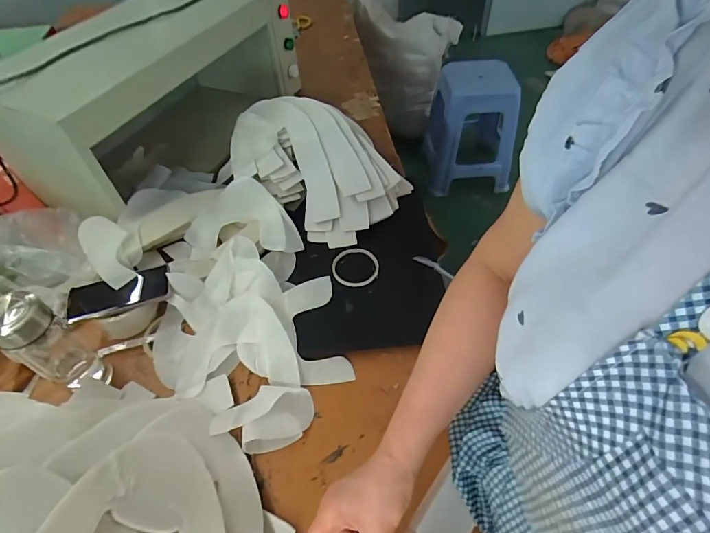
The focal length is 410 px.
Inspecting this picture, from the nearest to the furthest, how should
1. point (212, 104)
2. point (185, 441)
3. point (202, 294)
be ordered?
point (185, 441) → point (202, 294) → point (212, 104)

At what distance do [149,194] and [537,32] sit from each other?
237.4cm

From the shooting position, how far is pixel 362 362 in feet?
2.148

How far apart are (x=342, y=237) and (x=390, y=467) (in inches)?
18.44

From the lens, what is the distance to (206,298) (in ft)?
2.265

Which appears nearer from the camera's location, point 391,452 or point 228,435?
point 391,452

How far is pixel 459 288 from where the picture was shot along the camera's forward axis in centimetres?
41.6

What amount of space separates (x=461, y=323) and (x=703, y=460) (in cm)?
23.5

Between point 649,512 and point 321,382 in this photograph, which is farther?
point 321,382

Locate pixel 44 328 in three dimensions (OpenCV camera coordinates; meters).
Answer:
(-0.396, 0.079, 0.527)

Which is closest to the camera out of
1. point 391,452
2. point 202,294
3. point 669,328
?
point 669,328

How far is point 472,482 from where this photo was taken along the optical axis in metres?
0.425

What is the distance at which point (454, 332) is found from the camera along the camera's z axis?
40.8cm

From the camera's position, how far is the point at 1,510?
0.387 metres

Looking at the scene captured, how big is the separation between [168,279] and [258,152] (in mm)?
307

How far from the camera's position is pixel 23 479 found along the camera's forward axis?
413 millimetres

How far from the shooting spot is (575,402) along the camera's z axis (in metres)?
0.227

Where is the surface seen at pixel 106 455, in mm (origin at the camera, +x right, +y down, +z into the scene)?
(-285, 217, 473)

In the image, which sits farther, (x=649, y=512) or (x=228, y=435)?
(x=228, y=435)

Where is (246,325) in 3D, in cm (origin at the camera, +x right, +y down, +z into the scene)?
(-17.6, 9.6, 66.6)

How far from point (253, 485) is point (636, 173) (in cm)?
53.9

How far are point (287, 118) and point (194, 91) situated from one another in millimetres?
506

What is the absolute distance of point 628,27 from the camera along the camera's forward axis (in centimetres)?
21.5
